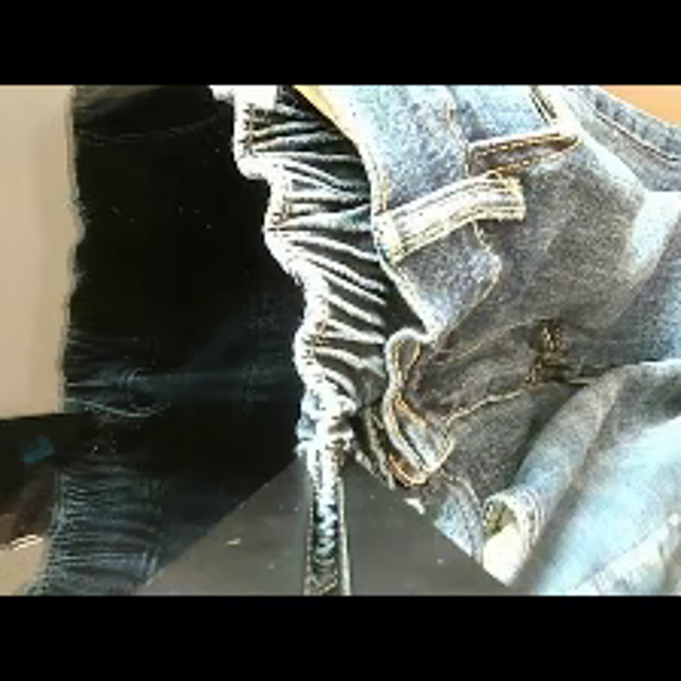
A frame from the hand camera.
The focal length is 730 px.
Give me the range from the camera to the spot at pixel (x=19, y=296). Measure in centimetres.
Roughly 22.0 cm from the viewpoint.
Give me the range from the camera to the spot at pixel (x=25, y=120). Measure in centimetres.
Roughly 22.0 cm from the viewpoint.
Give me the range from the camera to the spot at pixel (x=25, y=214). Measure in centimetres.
Roughly 22.1 cm from the viewpoint.
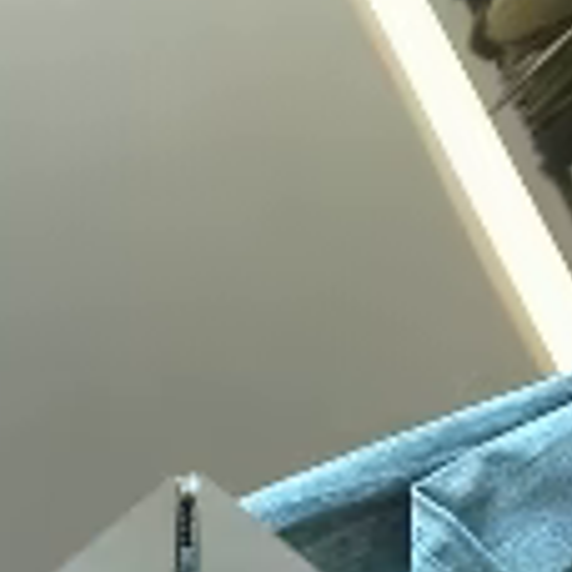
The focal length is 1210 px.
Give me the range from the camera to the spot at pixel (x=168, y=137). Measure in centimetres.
Roughly 60.4 cm from the viewpoint.
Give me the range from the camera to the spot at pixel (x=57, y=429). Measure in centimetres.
Roughly 52.1 cm from the viewpoint.
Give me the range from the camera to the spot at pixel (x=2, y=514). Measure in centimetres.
Roughly 49.7 cm from the viewpoint.
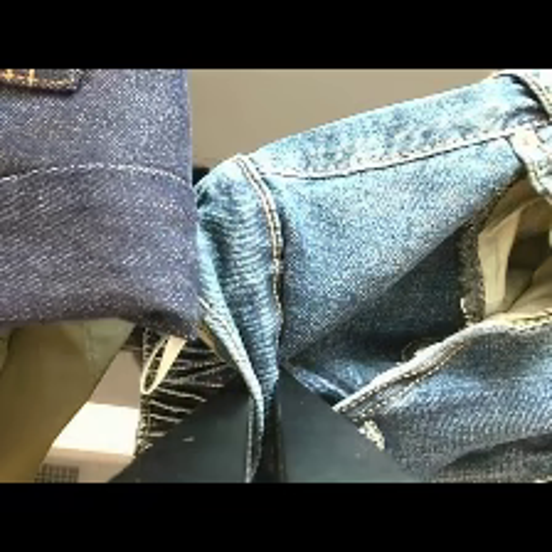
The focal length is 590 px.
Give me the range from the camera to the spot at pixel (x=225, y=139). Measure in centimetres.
Roughly 23.7 cm from the viewpoint.
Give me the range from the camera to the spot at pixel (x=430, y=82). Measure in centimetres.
Roughly 24.4 cm from the viewpoint.
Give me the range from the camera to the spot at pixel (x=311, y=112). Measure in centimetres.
Roughly 23.9 cm from the viewpoint.
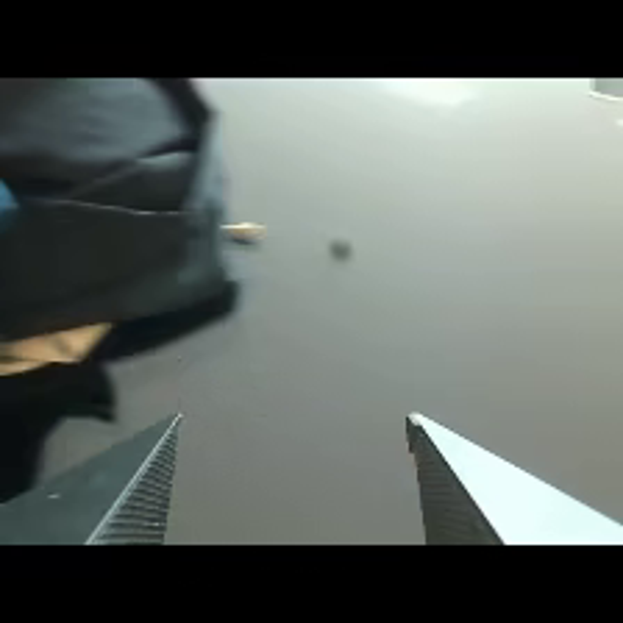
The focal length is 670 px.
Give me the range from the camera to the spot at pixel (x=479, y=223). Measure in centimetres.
Roughly 49.8 cm from the viewpoint.
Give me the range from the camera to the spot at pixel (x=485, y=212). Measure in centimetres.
Roughly 50.3 cm from the viewpoint.
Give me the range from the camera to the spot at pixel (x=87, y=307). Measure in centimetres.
Roughly 40.3 cm from the viewpoint.
